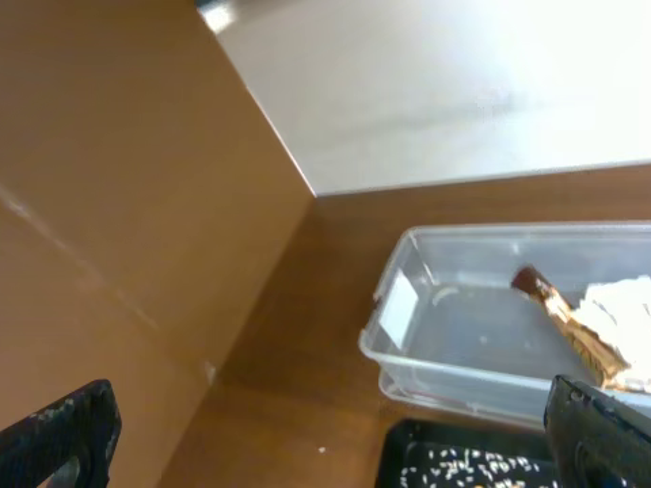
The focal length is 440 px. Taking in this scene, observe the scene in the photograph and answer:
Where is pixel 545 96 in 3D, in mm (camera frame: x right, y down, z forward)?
(300, -200, 589)

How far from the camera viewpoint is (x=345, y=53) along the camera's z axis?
2.152 ft

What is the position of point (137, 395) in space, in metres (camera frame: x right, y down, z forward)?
(-0.247, 0.199, 0.582)

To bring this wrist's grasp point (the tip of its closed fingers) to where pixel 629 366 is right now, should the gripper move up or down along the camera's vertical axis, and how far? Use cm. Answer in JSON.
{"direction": "down", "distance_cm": 8.1}

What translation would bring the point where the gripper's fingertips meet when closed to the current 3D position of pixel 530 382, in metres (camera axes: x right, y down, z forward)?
(0.173, 0.084, 0.272)

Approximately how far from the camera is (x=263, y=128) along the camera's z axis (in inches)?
31.63

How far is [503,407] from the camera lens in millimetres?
444

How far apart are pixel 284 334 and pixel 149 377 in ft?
0.647

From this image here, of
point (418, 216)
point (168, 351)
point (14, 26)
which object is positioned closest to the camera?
point (14, 26)

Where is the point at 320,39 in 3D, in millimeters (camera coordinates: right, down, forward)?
(-7, -303, 654)

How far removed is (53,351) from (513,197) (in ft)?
2.117

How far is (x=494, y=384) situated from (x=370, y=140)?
1.583ft

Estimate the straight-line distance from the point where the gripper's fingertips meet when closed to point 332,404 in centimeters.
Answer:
49.3

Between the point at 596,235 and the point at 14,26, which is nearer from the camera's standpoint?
the point at 596,235

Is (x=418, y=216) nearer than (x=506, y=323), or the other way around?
(x=506, y=323)

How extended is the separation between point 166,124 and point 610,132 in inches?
24.42

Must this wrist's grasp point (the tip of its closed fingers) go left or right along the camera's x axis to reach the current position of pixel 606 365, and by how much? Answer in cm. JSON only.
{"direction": "right", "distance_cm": 26.6}

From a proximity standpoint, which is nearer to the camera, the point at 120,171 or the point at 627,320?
the point at 627,320

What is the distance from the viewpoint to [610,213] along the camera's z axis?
0.567 meters

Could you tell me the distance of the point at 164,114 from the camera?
632 millimetres

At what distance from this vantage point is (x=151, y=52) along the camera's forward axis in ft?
2.031

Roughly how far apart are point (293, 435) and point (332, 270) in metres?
0.271

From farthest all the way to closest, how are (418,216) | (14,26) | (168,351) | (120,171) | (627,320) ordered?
(418,216) → (168,351) → (120,171) → (14,26) → (627,320)

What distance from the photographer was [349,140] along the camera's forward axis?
778 millimetres

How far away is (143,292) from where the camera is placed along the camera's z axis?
1.942ft

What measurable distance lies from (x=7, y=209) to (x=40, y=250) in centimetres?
5.3

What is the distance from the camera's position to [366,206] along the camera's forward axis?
0.814 meters
